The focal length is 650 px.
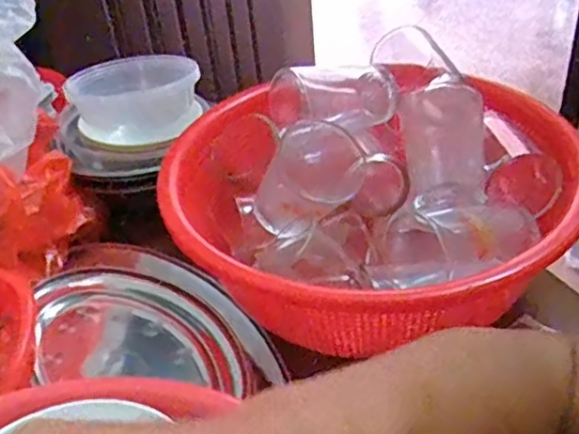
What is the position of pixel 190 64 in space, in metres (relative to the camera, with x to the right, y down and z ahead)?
(-0.093, -0.143, 0.615)

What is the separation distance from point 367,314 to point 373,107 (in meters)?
0.201

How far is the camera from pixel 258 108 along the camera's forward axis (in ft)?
1.677

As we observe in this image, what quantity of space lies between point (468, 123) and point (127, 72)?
32.0 cm

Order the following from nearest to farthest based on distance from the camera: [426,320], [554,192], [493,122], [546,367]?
[546,367], [426,320], [554,192], [493,122]

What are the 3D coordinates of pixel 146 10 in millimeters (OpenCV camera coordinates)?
(-308, -443, 1411)

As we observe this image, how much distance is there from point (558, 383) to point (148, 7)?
4.237ft

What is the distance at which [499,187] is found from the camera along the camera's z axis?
475 mm

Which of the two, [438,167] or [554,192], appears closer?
[554,192]

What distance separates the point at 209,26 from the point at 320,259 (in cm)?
116.4

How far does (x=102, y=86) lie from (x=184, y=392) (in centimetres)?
36.4

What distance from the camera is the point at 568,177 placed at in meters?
0.440

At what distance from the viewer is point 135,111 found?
0.608 meters

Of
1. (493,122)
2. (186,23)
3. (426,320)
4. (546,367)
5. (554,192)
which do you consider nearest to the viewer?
(546,367)

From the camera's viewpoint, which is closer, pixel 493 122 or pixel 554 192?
pixel 554 192

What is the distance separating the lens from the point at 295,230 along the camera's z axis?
46.0 cm

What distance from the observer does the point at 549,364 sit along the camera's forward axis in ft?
1.060

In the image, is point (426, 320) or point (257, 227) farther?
point (257, 227)

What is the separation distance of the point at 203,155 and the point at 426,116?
0.556ft

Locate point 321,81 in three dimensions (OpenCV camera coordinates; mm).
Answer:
(27, -114, 547)

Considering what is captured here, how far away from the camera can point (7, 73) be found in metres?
0.472

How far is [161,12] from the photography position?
1440mm

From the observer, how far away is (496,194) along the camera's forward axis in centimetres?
48.1
